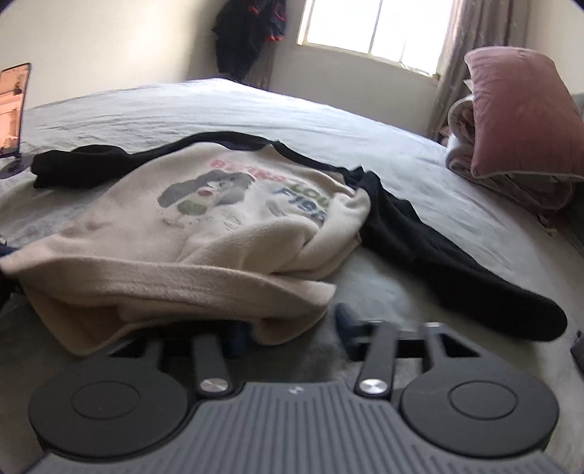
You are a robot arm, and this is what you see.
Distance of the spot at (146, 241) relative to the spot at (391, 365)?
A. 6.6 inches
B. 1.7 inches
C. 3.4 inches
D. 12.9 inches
A.
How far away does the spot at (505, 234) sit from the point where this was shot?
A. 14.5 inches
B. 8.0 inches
A.
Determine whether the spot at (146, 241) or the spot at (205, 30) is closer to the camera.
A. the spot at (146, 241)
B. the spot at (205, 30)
A.
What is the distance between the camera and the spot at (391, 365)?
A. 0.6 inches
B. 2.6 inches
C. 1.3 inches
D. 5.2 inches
B.
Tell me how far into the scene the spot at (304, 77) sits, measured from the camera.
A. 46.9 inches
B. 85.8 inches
B.
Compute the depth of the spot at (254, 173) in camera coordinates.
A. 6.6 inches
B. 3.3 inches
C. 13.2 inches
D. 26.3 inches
C.
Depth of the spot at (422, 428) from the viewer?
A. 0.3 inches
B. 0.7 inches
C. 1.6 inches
C.
